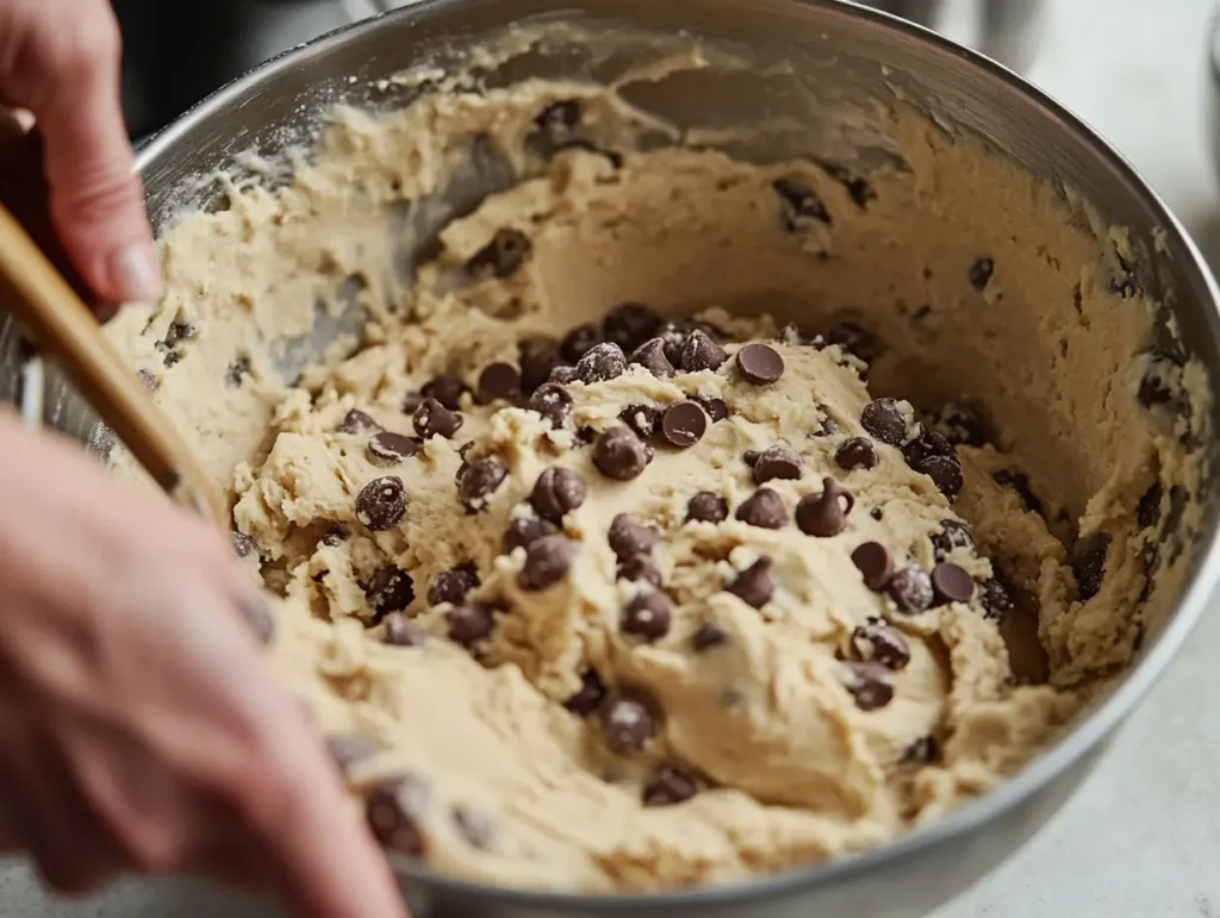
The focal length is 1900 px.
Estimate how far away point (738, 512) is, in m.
0.396
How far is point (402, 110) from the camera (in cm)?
46.1
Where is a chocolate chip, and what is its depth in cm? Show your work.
Pixel: (399, 813)
Opposite edges: (398, 776), (402, 853)
Size in pixels = sqrt((402 - 398)^2 + (853 - 776)^2) = 77 px
True size: about 1.3 cm
Distance = focal length * true size / size in pixels = 1900 * 1.3 / 77 = 32.1 cm
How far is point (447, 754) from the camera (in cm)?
34.5
